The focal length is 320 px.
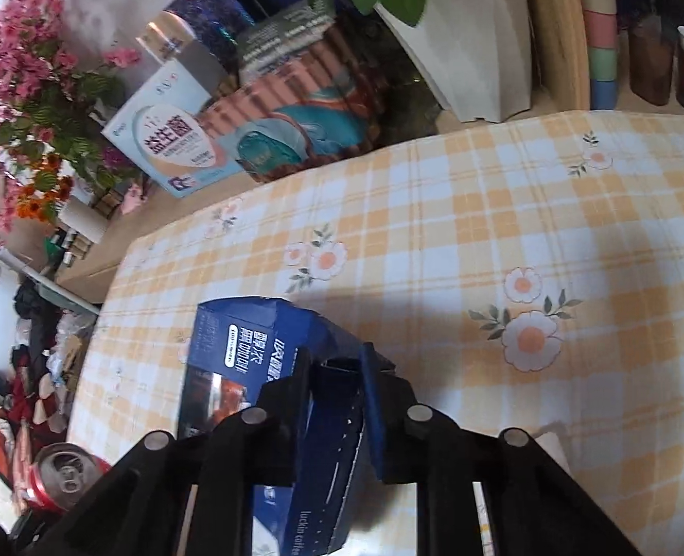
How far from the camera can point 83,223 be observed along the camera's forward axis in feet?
2.689

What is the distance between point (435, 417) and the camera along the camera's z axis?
8.3 centimetres

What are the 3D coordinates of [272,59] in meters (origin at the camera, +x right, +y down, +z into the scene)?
(-0.098, -0.313, 0.369)

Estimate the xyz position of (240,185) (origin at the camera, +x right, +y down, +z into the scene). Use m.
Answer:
(-0.167, -0.152, 0.490)

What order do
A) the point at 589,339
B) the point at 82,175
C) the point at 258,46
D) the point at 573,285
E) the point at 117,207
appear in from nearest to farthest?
the point at 589,339, the point at 573,285, the point at 258,46, the point at 82,175, the point at 117,207

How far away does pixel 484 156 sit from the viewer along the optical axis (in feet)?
0.824

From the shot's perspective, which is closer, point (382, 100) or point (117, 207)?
point (382, 100)

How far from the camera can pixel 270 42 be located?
1.195 feet

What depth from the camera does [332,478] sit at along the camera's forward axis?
0.402 ft

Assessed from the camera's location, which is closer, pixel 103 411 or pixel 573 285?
pixel 573 285

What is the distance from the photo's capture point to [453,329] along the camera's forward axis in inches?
7.68

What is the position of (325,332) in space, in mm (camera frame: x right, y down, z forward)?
(-8, 24, 140)

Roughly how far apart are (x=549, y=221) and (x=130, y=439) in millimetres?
475

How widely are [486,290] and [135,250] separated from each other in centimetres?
61.0

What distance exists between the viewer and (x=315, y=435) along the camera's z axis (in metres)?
0.119

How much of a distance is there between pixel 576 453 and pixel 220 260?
37.8cm

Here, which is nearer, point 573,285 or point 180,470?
point 180,470

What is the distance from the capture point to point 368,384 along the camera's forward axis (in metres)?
0.103

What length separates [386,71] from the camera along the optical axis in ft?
1.309

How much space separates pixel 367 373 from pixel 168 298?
13.98 inches

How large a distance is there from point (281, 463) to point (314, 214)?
10.53 inches

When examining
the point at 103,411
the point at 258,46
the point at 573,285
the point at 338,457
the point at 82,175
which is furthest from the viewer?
the point at 82,175

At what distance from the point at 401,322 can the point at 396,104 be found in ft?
1.083
